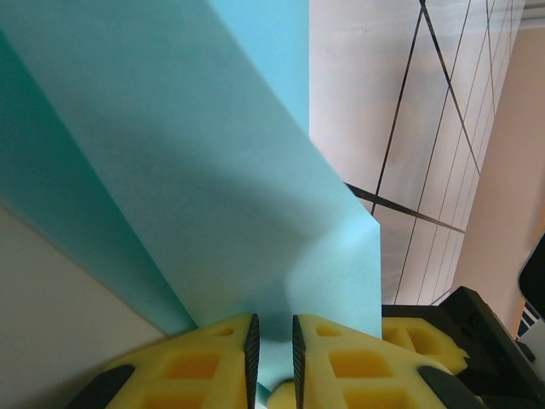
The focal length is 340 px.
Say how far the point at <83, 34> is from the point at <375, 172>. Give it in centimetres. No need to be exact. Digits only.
14
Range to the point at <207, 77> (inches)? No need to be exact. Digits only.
3
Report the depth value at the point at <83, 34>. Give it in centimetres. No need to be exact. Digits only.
5
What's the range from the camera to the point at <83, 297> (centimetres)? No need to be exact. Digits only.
6
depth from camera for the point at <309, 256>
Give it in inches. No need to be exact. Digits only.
4
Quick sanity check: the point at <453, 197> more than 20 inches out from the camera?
no
